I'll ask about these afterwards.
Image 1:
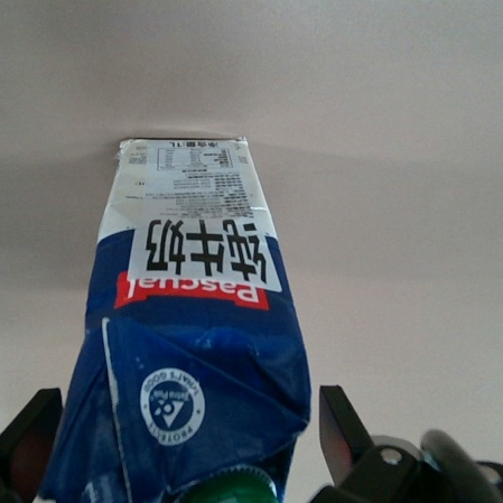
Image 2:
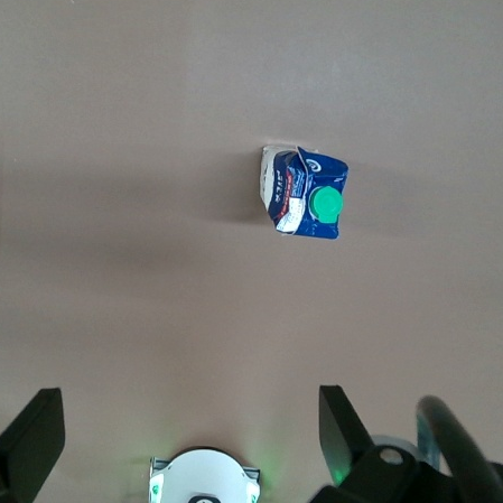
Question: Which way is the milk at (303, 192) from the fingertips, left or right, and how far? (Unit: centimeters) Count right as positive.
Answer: 9

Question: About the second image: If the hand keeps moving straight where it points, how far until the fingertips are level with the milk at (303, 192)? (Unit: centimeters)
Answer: 26

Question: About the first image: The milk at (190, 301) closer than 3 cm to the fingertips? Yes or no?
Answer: no

